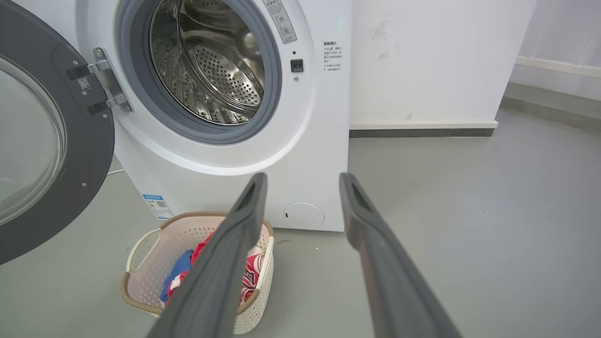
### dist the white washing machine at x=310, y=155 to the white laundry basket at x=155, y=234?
16.4 in

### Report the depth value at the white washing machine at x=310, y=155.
20.1 in

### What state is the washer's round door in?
The round door is swung wide open.

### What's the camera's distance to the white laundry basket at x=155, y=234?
21.8 in

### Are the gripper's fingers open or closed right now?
Open

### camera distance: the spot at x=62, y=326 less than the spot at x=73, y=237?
Yes

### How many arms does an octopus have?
Eight

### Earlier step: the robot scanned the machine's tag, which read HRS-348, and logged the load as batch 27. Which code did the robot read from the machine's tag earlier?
The tag read HRS-348.

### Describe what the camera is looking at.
A white front-loading washing machine stands on a smooth grey floor, with a pale laundry basket holding some red, white and blue fabric in front of it. Two dark gripper fingers reach in from the bottom of the view, and there are pale surfaces in the background on the right.

